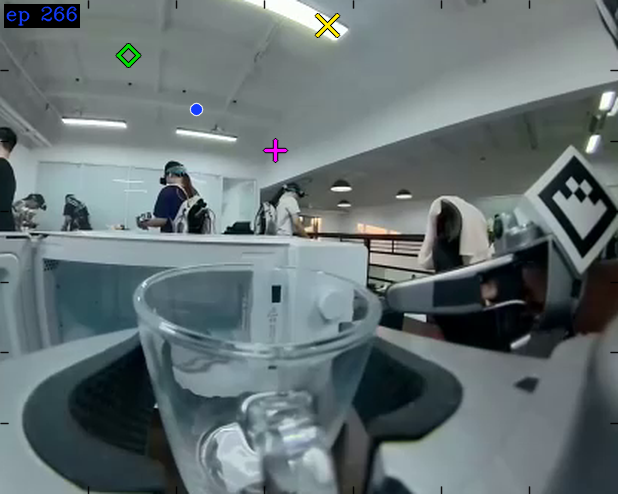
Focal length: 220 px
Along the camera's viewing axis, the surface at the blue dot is 387 cm out.
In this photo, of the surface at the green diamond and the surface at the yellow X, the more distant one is the surface at the green diamond.
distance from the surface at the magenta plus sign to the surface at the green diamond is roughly 378 cm
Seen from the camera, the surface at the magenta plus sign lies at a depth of 518 cm.
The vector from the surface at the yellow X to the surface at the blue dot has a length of 367 cm.
